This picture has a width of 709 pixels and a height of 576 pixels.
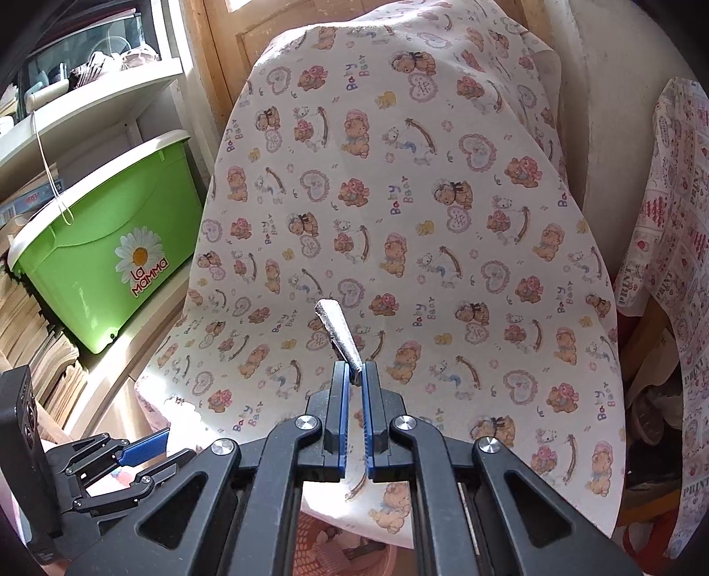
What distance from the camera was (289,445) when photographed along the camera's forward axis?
0.069 metres

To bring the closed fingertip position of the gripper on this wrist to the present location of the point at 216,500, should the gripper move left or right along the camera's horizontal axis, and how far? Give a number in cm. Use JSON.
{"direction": "left", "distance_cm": 3.4}

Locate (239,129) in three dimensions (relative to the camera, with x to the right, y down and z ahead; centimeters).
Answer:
(-13.6, -20.1, 25.7)

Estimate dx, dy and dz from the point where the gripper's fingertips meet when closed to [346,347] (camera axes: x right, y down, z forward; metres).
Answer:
(-0.005, -0.014, -0.004)

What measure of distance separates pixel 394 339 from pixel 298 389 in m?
0.108

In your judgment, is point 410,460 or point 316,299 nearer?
point 410,460

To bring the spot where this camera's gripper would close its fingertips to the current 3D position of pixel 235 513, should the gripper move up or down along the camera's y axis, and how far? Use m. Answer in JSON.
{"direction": "down", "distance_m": 0.023}

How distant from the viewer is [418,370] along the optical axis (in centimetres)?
23.8

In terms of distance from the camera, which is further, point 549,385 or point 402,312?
point 402,312

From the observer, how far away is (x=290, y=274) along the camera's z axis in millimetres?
344

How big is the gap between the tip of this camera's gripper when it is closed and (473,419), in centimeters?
12.7

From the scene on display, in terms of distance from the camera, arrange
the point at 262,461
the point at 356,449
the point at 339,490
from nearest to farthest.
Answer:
the point at 262,461 < the point at 339,490 < the point at 356,449

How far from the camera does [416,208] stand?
0.253 m

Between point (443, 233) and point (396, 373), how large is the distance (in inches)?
5.73

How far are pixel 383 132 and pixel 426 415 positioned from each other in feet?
0.824

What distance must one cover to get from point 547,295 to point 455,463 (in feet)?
0.869

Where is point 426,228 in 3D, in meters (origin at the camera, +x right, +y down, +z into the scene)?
(0.072, -0.071, 0.262)

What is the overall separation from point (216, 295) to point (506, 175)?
427 millimetres

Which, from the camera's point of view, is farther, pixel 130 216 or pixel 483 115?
pixel 130 216

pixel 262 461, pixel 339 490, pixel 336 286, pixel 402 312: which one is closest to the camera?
pixel 262 461

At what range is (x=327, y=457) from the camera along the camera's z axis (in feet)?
0.231

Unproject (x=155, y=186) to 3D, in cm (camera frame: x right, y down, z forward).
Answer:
(-38.1, -21.6, 38.6)

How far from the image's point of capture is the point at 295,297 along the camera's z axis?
1.152 ft

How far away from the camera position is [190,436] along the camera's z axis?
22.4cm

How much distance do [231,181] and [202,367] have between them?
23.6cm

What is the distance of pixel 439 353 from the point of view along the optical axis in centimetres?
24.6

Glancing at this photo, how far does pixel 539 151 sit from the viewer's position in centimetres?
16.7
